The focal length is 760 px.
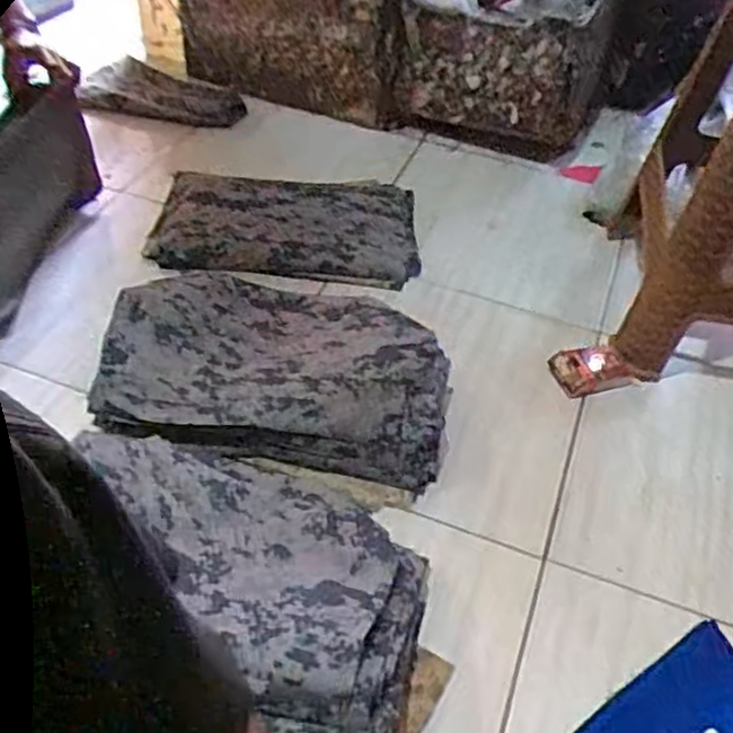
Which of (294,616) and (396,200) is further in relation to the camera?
(396,200)

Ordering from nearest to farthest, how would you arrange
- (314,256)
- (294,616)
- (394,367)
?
(294,616) < (394,367) < (314,256)

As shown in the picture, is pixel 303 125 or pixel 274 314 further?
pixel 303 125

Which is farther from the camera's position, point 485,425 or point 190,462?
point 485,425

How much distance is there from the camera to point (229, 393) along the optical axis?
0.931 m

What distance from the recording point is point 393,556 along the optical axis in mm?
762

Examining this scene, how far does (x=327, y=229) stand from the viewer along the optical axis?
1.239 meters

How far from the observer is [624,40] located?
1372mm

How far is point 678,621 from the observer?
810mm

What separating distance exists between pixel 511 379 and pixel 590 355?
117 mm

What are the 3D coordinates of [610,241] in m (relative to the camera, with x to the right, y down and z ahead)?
(0.415, -0.212, 1.298)

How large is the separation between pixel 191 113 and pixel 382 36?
45.8cm

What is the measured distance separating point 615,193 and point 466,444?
0.614 m

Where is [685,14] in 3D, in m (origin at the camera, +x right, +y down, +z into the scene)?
(0.544, -0.602, 1.304)

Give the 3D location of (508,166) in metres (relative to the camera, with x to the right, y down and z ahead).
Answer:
(0.288, -0.408, 1.556)

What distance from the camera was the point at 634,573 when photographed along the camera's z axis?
839 mm

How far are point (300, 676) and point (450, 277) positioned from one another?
0.751 meters

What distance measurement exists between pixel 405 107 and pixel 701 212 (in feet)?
2.574

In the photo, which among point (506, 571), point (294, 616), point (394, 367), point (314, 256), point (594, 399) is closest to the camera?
point (294, 616)

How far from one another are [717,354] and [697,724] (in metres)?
0.583

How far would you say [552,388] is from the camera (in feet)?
3.428

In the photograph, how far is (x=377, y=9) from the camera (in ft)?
4.646

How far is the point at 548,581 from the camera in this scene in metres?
0.843
